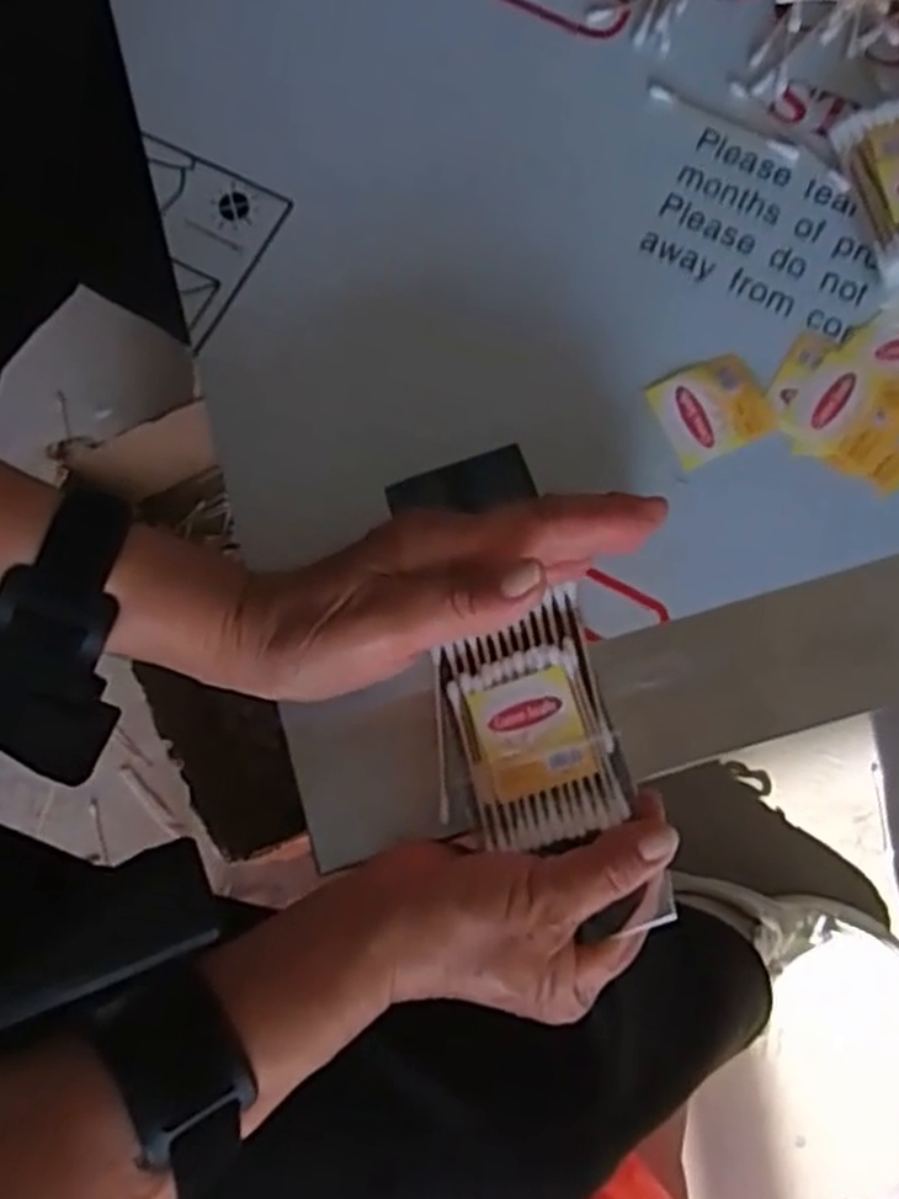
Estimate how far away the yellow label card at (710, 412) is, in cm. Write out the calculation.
Opposite edges: (662, 432), (763, 385)
Physical size ≈ 4.7 cm
Size in pixels = √((763 - 662)² + (432 - 385)²) = 111 px
Focal length ≈ 940 px
Depth = focal length × physical size / size in pixels = 940 × 4.7 / 111 = 39.8 cm
